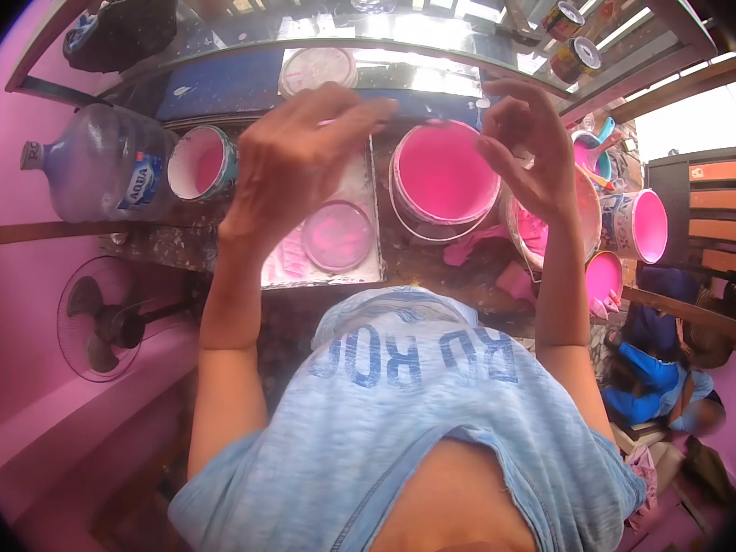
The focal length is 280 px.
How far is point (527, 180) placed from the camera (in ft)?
0.582

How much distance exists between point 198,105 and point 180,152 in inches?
8.40

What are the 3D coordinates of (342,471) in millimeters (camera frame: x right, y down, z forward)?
(-17, 127, 151)

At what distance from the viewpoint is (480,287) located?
0.630 meters

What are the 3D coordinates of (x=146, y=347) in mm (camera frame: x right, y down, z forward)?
(-896, 287, 854)

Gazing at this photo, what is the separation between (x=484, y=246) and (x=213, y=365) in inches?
22.91

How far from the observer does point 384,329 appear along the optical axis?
274 millimetres

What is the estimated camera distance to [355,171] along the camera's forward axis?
59.2 cm

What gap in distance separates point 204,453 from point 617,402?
2254 millimetres

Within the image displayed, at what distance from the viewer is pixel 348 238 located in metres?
0.591

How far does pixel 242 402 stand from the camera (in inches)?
9.01

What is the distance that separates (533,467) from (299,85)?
737mm

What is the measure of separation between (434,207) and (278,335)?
1154 millimetres

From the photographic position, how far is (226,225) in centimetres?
19.6

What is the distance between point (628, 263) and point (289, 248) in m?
0.970

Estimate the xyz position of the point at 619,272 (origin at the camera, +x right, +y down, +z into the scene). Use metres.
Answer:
(0.585, -0.009, 0.461)

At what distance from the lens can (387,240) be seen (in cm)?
62.9

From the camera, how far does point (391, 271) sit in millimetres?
643
